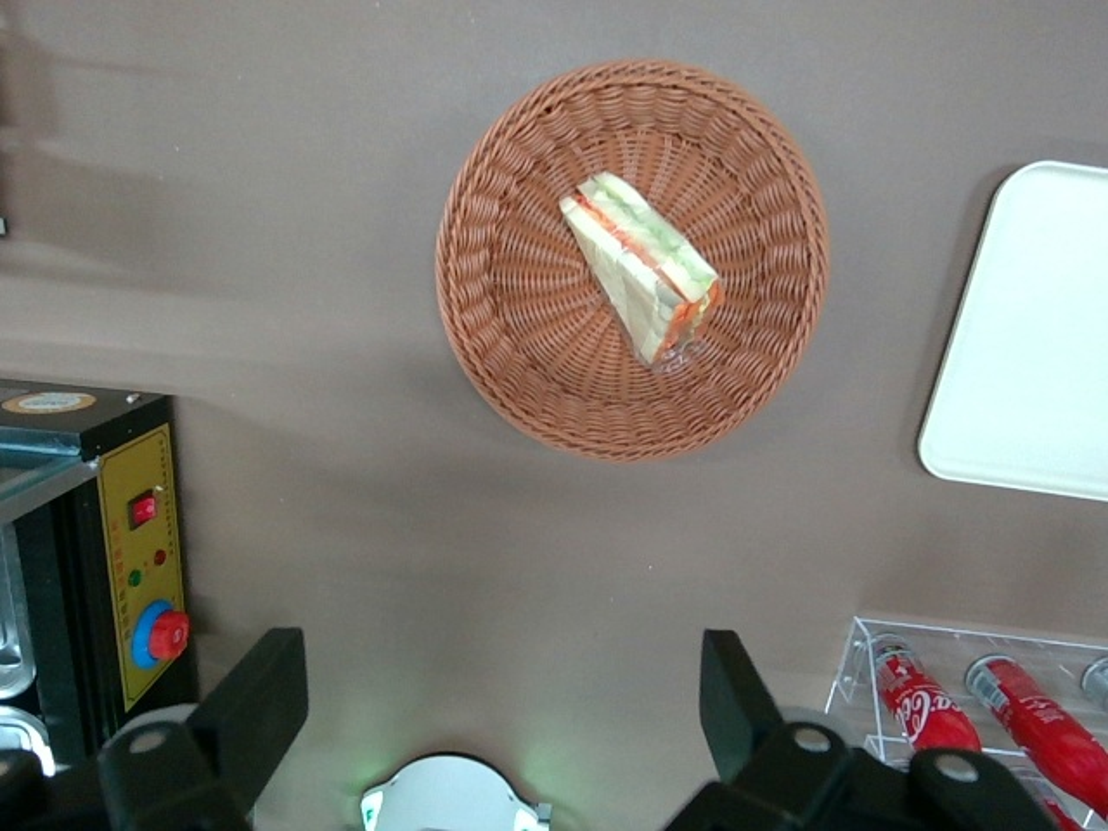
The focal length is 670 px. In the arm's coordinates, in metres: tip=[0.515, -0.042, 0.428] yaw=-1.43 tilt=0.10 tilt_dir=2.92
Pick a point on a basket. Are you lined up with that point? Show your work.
Basket: pixel (502, 347)
Where the gripper would land: (559, 358)
Error right in the picture ≈ -0.047 m
Error up in the picture ≈ 0.012 m
Picture right, in the arm's axes = (cos(yaw), sin(yaw)) = (cos(-1.43), sin(-1.43)) = (0.140, -0.990)
Picture up, in the arm's axes = (-sin(yaw), cos(yaw)) = (0.990, 0.140)
Move = error right × picture right + error up × picture up = -0.047 × (0.140, -0.990) + 0.012 × (0.990, 0.140) = (0.005, 0.048) m
New position = tip + move = (0.515, -0.042) + (0.005, 0.048) = (0.520, 0.006) m
Distance to move = √(0.005² + 0.048²) = 0.048 m
Lined up (within 0.02 m)? 0.048 ≥ 0.02, so no
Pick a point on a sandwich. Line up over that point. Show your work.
Sandwich: pixel (639, 267)
Where the gripper would land: (559, 358)
Error right in the picture ≈ 0.056 m
Error up in the picture ≈ 0.078 m
Picture right, in the arm's axes = (cos(yaw), sin(yaw)) = (cos(-1.43), sin(-1.43)) = (0.140, -0.990)
Picture up, in the arm's axes = (-sin(yaw), cos(yaw)) = (0.990, 0.140)
Move = error right × picture right + error up × picture up = 0.056 × (0.140, -0.990) + 0.078 × (0.990, 0.140) = (0.085, -0.045) m
New position = tip + move = (0.515, -0.042) + (0.085, -0.045) = (0.600, -0.087) m
Distance to move = √(0.085² + (-0.045)²) = 0.096 m
Already lined up (within 0.02 m)? 0.096 ≥ 0.02, so no
